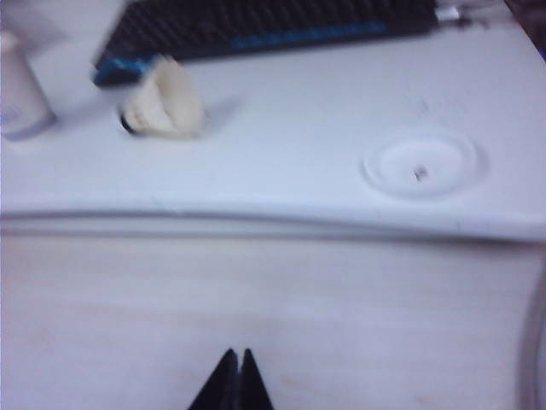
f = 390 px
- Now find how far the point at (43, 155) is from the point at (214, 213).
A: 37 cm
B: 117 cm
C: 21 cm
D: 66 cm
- C
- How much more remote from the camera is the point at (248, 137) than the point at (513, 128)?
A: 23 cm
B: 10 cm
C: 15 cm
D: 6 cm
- D
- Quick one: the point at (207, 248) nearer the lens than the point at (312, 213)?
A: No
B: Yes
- A
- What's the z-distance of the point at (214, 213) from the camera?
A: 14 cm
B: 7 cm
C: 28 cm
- C
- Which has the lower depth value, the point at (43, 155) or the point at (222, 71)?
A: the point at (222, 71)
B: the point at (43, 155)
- B
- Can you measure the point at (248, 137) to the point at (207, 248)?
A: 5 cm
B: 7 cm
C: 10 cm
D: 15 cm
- C
